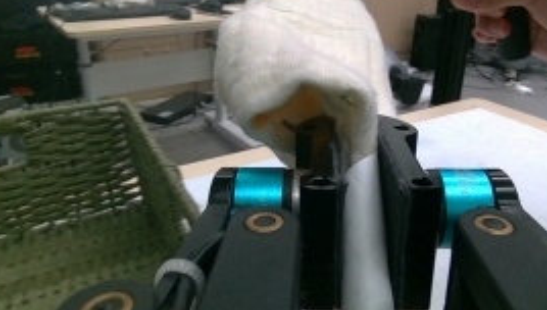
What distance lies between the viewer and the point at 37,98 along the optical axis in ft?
8.742

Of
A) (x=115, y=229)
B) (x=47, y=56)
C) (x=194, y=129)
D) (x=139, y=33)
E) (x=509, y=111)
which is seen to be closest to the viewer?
(x=115, y=229)

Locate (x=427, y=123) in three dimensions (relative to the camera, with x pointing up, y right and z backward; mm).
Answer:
(51, 247, -690)

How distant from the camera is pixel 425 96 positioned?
2578 mm

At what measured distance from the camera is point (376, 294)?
80 millimetres

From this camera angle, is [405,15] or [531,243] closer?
[531,243]

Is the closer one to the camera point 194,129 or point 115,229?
point 115,229

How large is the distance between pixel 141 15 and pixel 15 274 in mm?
1394

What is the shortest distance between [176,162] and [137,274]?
165.9 cm

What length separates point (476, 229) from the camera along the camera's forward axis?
6.8 cm

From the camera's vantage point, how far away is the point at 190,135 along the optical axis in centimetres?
226.3

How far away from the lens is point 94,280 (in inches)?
14.69

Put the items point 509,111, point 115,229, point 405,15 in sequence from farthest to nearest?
point 405,15, point 509,111, point 115,229

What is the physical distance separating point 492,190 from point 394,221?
0.062 feet

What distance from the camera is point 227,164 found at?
0.577 m

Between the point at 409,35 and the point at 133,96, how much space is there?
81.70 inches

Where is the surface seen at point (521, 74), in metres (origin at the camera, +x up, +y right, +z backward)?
(0.626, 1.927, -3.263)

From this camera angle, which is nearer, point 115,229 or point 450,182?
point 450,182

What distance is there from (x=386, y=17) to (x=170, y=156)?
79.87 inches

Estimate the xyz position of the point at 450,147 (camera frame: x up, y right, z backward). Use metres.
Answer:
(0.010, 0.249, -0.606)

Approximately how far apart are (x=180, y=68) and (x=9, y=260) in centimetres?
172.7

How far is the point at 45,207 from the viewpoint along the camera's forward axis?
426mm

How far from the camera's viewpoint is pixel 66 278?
0.377 m
